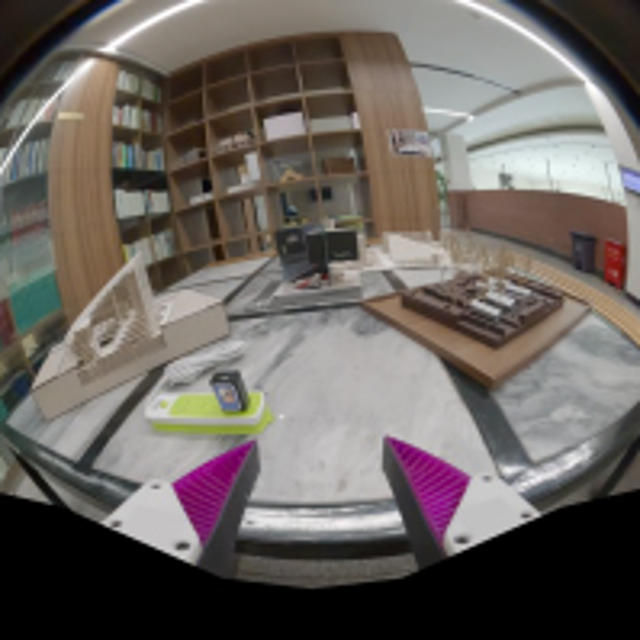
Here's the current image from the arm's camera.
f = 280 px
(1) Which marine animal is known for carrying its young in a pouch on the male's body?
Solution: The seahorse
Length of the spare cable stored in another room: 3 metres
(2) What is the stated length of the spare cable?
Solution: The stated length of the spare cable is 3 metres.
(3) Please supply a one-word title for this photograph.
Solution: Models
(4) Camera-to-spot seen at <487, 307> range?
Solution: 20 in
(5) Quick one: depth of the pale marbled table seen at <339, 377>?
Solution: 18 in
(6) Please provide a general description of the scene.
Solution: The photograph presents a wide-angle indoor view of a marble-patterned table on which architectural-style models and several small objects are placed. Tall wooden shelves and bookcases stand behind the table, and a bright open area lies to the right. The two jaws of a gripper extend into the view from the bottom.
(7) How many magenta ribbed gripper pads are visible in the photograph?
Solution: Two pads
